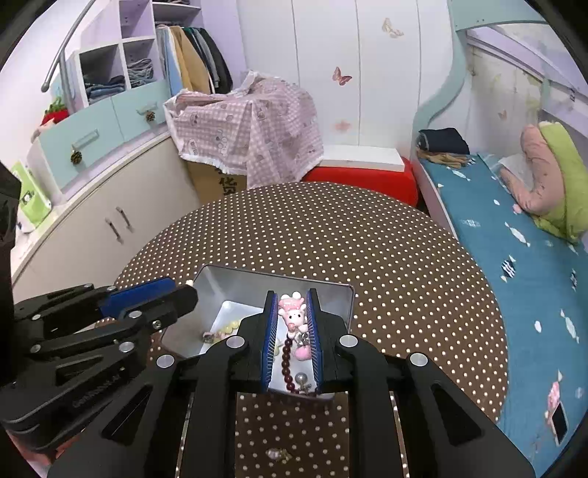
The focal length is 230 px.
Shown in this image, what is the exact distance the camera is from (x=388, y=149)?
1.376m

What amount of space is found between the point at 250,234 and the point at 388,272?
20.8 cm

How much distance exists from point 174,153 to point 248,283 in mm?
1024

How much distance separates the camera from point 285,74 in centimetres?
121.3

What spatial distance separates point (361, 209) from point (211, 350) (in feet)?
1.118

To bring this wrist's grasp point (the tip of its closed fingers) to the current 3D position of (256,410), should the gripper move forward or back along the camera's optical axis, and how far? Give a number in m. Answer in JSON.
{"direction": "forward", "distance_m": 0.037}

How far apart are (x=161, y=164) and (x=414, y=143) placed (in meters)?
1.524

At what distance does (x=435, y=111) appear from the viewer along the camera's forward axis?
108.5 centimetres

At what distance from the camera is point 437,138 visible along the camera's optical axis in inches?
41.33

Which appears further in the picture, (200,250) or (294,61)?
(294,61)

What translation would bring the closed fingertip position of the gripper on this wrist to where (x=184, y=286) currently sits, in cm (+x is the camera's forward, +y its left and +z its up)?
(0.1, 6.7, 1.0)

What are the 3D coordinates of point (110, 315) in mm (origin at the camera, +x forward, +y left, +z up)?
(104, 112, -44)

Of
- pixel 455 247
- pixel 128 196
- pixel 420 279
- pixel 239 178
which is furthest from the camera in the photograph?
pixel 239 178

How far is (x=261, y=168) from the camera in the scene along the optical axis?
885 mm

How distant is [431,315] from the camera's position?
0.690 ft

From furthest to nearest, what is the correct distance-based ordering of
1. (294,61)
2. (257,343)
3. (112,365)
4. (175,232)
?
(294,61) > (175,232) > (257,343) > (112,365)

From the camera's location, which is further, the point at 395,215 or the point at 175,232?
the point at 175,232

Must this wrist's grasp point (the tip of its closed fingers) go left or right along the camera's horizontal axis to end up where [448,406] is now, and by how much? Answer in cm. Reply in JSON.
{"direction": "right", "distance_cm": 4.6}

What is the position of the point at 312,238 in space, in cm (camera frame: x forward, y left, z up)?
(32.5, -3.3, 0.9)

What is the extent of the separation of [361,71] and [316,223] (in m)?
1.372

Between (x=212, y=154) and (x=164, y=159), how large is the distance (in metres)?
0.239

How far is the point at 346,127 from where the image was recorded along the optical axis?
1.399 metres

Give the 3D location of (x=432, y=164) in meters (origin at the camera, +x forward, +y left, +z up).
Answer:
(1.097, -0.846, 0.478)

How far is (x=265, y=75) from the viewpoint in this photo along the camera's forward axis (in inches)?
46.31

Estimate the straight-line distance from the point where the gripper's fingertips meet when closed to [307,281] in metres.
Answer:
0.060

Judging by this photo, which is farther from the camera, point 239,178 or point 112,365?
point 239,178

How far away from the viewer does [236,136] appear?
0.824m
